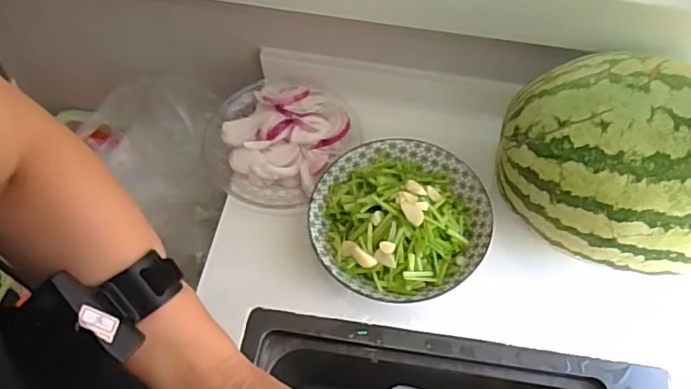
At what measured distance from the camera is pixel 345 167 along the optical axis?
650 mm

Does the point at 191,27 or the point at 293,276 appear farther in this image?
the point at 191,27

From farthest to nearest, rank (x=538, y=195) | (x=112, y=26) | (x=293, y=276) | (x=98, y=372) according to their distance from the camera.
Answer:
(x=112, y=26)
(x=293, y=276)
(x=538, y=195)
(x=98, y=372)

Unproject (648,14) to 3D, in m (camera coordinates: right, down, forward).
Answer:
(0.296, -0.176, 0.510)

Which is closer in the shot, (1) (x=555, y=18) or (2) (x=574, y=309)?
(1) (x=555, y=18)

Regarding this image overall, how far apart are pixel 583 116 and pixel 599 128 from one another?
18 mm

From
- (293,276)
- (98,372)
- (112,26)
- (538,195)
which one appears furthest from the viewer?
(112,26)

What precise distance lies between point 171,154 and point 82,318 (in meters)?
0.472

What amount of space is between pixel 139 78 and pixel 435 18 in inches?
18.40

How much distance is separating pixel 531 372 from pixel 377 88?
1.323 ft

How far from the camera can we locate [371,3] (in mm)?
574

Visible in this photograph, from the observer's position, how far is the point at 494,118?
707mm

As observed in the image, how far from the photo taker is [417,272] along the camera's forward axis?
22.59 inches

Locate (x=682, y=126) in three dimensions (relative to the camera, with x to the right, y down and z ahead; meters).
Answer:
(0.287, -0.058, 0.438)

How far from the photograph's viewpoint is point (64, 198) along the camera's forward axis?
14.71 inches

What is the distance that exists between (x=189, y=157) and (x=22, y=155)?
0.445 metres

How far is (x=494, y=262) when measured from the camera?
68.4 centimetres

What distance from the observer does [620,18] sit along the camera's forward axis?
1.704 ft

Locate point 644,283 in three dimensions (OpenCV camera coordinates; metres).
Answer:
(0.357, 0.106, 0.611)

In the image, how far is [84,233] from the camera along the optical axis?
1.250 feet

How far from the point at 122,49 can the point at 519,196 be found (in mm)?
590

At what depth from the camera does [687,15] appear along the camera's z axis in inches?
19.87

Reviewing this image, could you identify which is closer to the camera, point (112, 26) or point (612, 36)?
point (612, 36)
